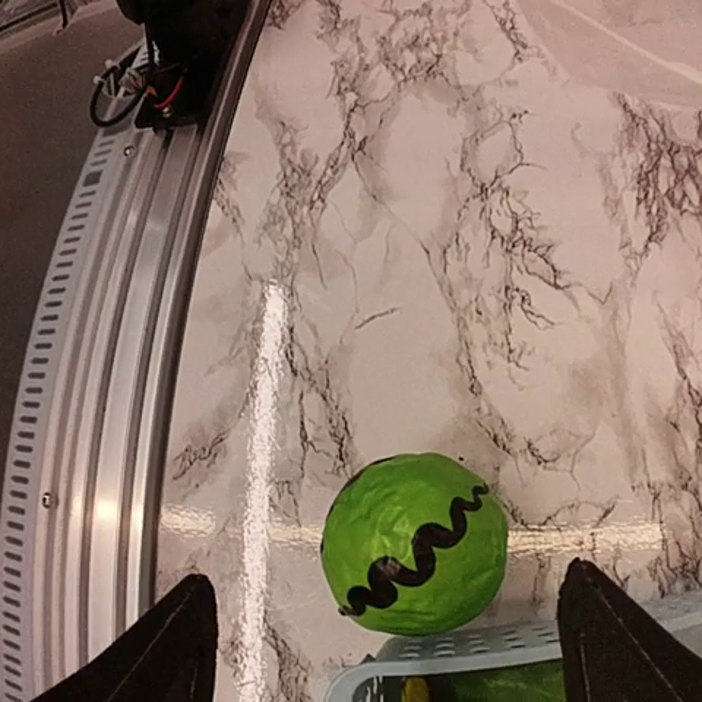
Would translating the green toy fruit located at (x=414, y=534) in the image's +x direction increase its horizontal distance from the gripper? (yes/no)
yes
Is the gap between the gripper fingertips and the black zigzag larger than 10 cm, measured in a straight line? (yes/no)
no
